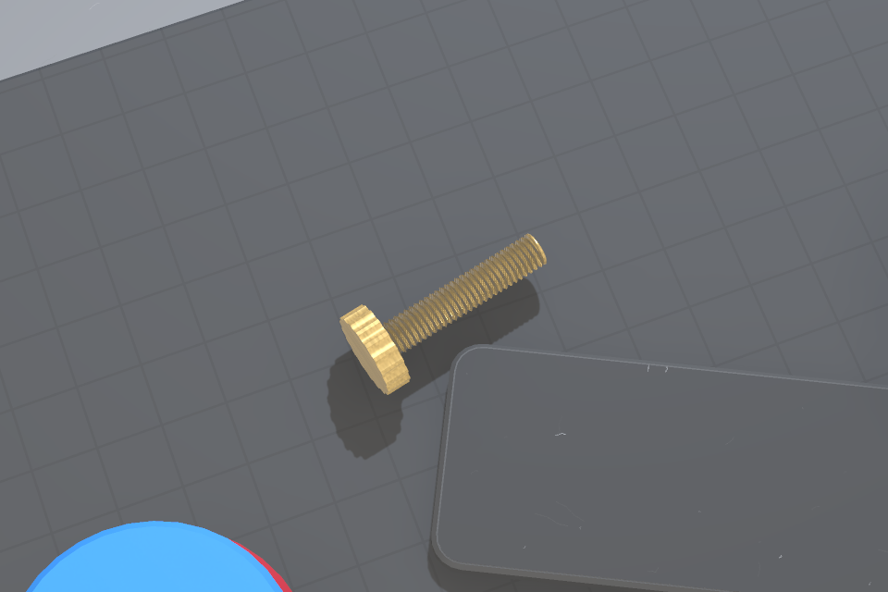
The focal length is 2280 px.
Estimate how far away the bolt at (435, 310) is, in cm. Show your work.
Actual size: about 6.9 cm
Endpoints: (359, 359), (539, 245)
Apparent size = sqrt((539 - 359)^2 + (359 - 245)^2) = 213 px
Distance from the camera = focal length * actual size / apparent size = 2280 * 6.9 / 213 = 73.9 cm
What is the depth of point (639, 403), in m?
0.725
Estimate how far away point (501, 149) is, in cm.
76.4
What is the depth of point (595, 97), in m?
0.771
